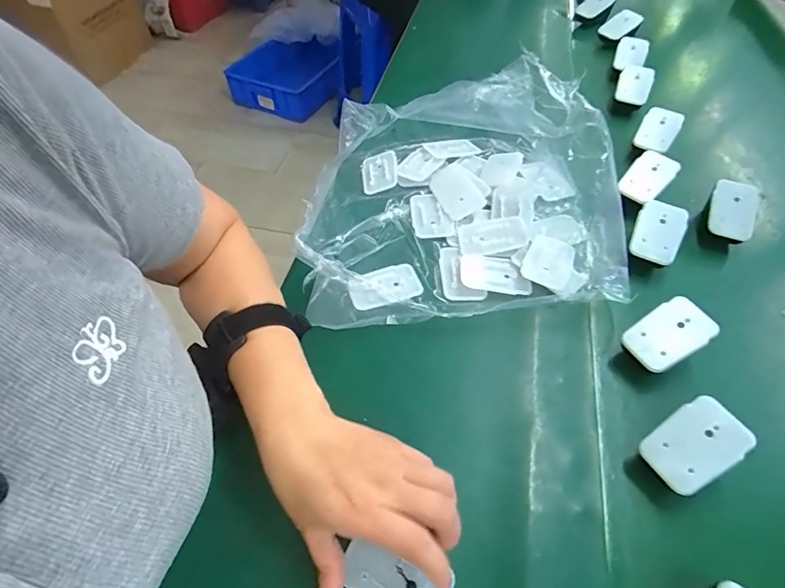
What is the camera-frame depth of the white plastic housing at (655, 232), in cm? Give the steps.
Edge pixels: (669, 204), (649, 261)
Physical size across the line of sight ≈ 6.1 cm
Size in the image = √((669 − 649)² + (261 − 204)²) = 60 px
Focal length ≈ 430 px
Distance from the camera = focal length × physical size ÷ size in the image = 430 × 6.1 ÷ 60 = 43.7 cm
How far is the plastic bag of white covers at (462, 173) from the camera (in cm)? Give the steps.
Edge pixels: (295, 237), (626, 237)
Physical size across the line of sight ≈ 34.0 cm
Size in the image = 626 − 295 = 331 px
Distance from the camera = focal length × physical size ÷ size in the image = 430 × 34.0 ÷ 331 = 44.2 cm
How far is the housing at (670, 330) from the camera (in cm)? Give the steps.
Edge pixels: (637, 360), (703, 311)
Physical size across the line of sight ≈ 6.9 cm
Size in the image = √((703 − 637)² + (360 − 311)²) = 82 px
Distance from the camera = focal length × physical size ÷ size in the image = 430 × 6.9 ÷ 82 = 36.2 cm
